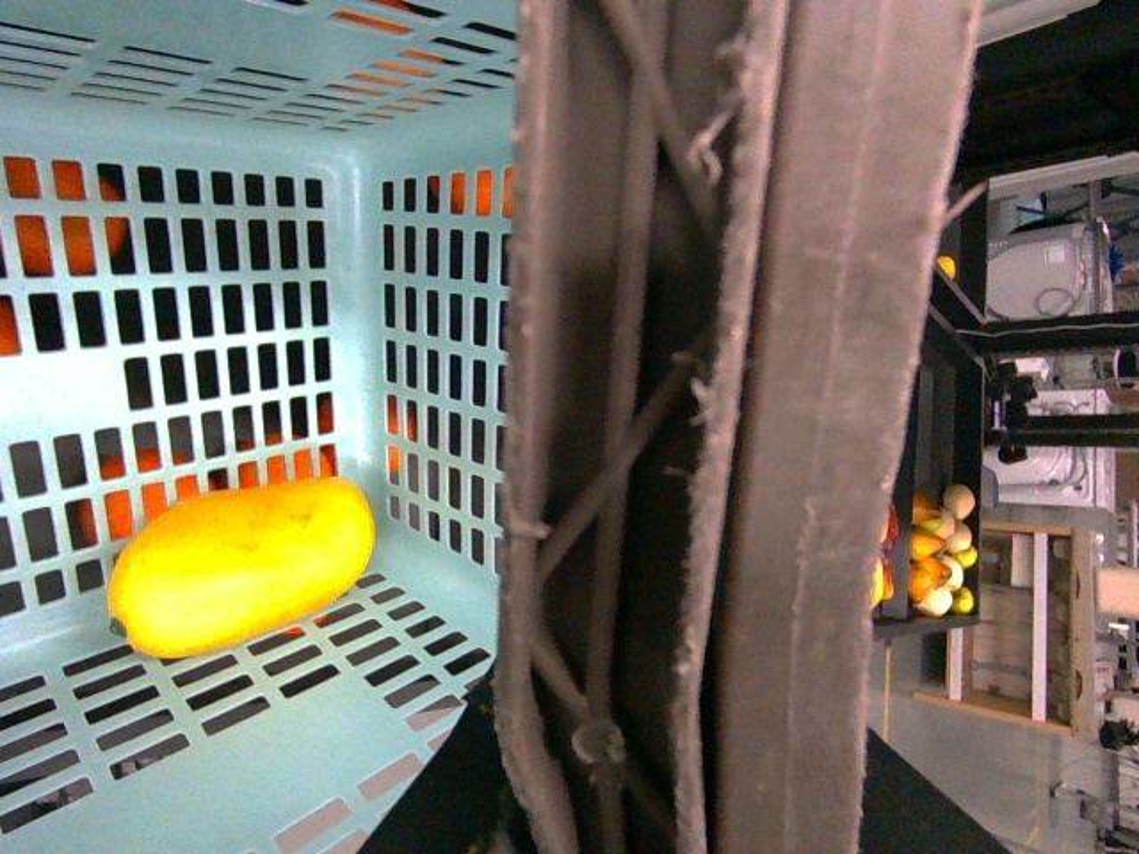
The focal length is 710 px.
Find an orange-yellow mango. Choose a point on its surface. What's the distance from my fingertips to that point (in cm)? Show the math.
Where the fingertips would meet: pixel (640, 565), depth ≈ 10.2 cm
Orange-yellow mango: pixel (239, 566), depth ≈ 25.7 cm
Ahead = object depth - fingertip depth = 25.7 - 10.2 = 15.5 cm
Right of the fingertips ≈ -13.0 cm
Down from the fingertips ≈ 2.9 cm
Straight-line distance = sqrt(ahead^2 + right^2 + down^2) = sqrt(15.5^2 + (-13.0)^2 + 2.9^2) = 20.4 cm
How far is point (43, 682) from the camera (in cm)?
23.7
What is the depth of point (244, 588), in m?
0.26
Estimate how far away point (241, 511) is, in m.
0.27
